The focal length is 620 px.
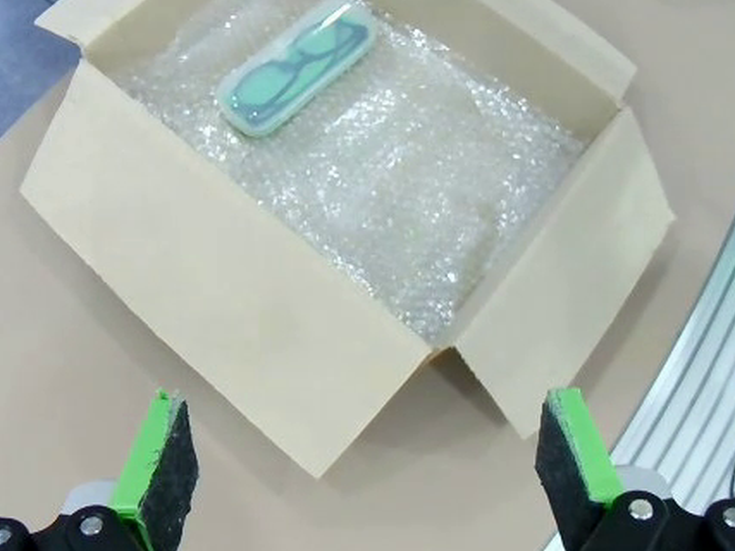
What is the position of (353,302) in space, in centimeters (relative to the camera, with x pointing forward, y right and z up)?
(39.7, -0.9, -1.7)

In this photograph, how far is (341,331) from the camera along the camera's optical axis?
403 millimetres

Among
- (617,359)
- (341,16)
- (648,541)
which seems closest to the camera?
(648,541)

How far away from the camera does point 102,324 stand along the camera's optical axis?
0.47 m

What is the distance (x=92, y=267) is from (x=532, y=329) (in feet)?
1.09

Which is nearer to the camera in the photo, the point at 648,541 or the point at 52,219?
the point at 648,541

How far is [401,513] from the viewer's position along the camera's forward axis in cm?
45.6

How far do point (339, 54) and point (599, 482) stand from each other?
1.600 ft

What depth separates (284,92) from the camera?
0.51 metres

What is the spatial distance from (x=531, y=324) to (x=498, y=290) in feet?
0.15

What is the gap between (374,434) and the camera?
471mm

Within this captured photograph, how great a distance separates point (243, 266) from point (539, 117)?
297 millimetres

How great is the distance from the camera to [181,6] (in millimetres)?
499

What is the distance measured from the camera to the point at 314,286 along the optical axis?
403mm

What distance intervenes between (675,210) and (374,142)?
0.30 metres

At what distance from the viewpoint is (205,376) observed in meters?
0.44

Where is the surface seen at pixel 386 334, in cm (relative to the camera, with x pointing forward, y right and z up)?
(39.4, 1.2, -3.8)

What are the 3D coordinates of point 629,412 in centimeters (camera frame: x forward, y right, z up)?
(49.5, 22.3, -11.9)

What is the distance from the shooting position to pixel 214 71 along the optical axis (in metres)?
0.54

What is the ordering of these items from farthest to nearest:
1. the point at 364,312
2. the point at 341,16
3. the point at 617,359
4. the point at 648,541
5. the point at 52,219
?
1. the point at 341,16
2. the point at 617,359
3. the point at 52,219
4. the point at 364,312
5. the point at 648,541

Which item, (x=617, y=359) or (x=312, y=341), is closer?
(x=312, y=341)

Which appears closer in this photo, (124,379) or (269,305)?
(269,305)

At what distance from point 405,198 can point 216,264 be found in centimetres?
17.4
